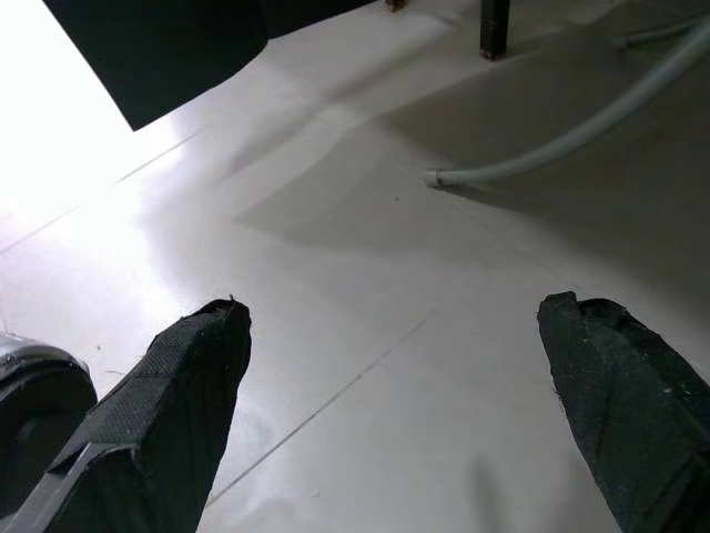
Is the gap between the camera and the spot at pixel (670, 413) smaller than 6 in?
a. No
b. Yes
b
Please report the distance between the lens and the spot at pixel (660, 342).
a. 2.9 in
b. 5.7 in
a
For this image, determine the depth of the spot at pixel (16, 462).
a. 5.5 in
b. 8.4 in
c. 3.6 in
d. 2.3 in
b
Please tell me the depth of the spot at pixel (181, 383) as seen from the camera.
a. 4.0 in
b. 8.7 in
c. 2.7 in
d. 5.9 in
c
